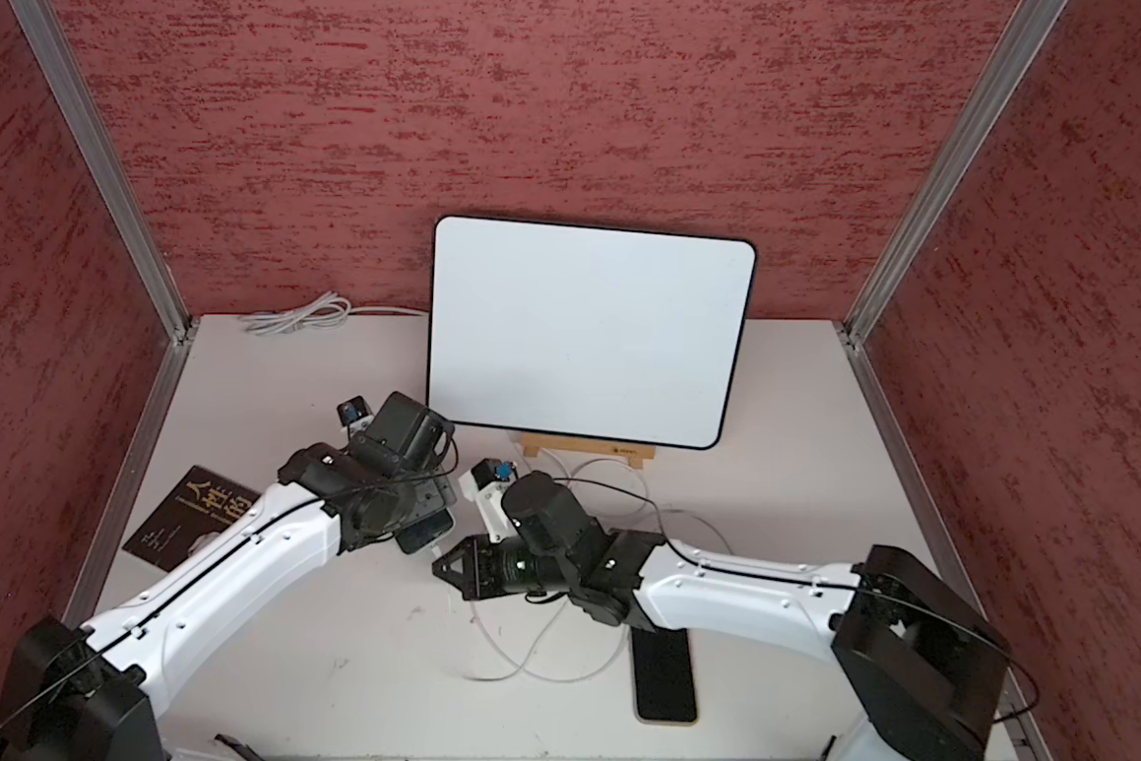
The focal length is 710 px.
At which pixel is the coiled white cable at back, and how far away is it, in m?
(261, 323), 1.193 m
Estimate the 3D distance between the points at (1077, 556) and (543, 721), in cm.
63.7
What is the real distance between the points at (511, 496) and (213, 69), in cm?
68.4
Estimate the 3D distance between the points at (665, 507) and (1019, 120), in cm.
67.1
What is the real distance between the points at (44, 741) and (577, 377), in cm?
70.1
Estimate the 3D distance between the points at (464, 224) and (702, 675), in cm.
63.7
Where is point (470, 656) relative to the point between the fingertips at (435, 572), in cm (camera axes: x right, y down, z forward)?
3.8, 11.6, 5.3
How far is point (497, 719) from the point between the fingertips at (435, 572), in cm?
18.7
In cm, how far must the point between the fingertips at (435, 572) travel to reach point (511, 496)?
19.1
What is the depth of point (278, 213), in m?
1.099
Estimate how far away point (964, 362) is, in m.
1.010
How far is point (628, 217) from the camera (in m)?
1.099
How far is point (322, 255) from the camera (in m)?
1.165
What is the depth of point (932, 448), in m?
1.078
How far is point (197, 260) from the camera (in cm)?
117.3
